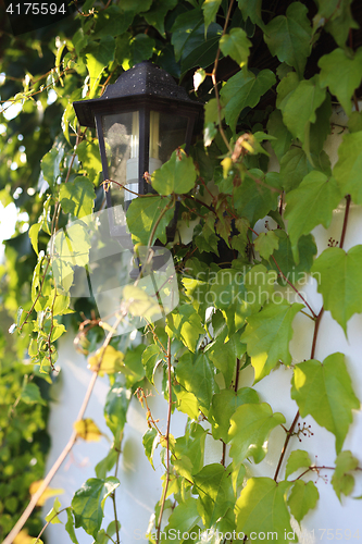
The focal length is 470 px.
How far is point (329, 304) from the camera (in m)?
0.582
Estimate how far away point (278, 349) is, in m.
0.642
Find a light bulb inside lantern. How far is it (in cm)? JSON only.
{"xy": [136, 152], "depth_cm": 74.6}
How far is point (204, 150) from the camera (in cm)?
82.7
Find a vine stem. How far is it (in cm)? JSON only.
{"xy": [313, 341], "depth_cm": 67.8}
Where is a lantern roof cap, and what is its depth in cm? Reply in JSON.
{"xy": [135, 89], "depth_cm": 71.1}
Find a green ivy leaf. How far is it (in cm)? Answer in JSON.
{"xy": [325, 394], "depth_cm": 59.7}
